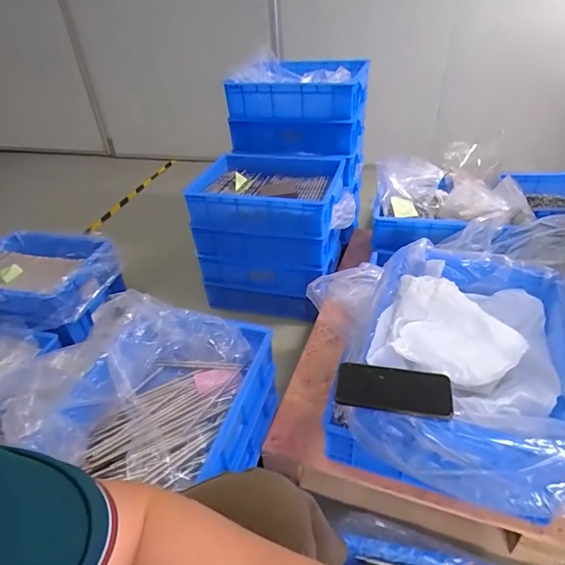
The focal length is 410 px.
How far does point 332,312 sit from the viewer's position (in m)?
1.106

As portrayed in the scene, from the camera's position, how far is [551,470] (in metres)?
0.516

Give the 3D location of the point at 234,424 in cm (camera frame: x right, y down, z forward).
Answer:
(-8.2, 24.3, 70.7)

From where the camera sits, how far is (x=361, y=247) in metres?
1.357

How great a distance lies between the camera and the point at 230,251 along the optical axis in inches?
47.70

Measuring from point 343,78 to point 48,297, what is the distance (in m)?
1.057

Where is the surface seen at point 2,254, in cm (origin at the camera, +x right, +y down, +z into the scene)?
(-101.1, -9.9, 148.8)

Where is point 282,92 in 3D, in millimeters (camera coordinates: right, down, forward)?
(-1, -529, 1151)

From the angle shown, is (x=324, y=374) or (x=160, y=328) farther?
(x=324, y=374)

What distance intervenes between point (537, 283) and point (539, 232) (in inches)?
10.00

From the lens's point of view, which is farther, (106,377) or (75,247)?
(75,247)

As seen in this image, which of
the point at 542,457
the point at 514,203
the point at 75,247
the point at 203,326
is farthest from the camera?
the point at 75,247

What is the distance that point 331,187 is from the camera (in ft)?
3.528

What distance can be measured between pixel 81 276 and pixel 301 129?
2.662ft

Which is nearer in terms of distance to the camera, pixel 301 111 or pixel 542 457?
pixel 542 457

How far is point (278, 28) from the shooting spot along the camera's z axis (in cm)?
161.0

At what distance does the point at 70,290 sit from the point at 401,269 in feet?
3.219

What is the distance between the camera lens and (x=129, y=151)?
2624 millimetres

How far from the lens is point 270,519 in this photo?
16.11 inches

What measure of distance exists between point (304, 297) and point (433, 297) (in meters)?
0.588

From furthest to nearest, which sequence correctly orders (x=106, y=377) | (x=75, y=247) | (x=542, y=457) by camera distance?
(x=75, y=247)
(x=106, y=377)
(x=542, y=457)

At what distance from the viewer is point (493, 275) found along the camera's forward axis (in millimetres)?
815

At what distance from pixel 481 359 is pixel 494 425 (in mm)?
137
